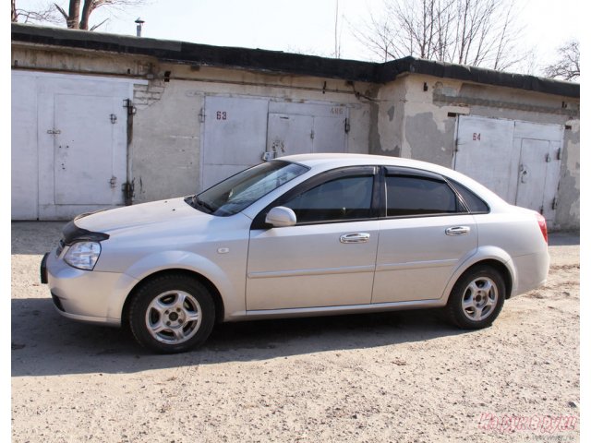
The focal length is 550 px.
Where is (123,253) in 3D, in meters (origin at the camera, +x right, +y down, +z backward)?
(-1.32, 0.24, -4.23)

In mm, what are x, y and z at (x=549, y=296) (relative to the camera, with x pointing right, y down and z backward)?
(3228, 955, -6980)

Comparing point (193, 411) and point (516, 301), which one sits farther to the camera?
point (516, 301)

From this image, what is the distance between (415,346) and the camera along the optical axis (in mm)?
4961

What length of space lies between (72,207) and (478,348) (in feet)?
24.3

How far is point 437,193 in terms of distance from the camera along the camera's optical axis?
17.6 feet

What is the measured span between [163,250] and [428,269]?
241 centimetres

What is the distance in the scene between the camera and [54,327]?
16.3 feet

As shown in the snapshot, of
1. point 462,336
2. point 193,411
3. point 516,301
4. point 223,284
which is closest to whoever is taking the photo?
point 193,411

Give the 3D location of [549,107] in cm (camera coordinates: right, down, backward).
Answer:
(547, -245, -1183)

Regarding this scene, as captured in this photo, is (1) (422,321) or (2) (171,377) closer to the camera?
(2) (171,377)

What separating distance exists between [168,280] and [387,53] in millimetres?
20964

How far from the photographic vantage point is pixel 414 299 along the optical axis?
17.0 feet

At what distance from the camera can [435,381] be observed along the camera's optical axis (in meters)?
4.22

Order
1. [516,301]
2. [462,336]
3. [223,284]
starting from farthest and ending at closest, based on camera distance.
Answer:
[516,301] > [462,336] > [223,284]

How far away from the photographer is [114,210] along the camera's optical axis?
16.7ft

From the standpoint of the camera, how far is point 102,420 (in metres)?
3.40

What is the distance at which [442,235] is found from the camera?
5.15 metres

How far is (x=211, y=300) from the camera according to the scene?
4.45 meters

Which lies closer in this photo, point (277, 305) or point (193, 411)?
point (193, 411)

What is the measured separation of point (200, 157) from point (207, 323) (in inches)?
247

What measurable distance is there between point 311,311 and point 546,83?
29.3 feet

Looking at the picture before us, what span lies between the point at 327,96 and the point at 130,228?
743 centimetres
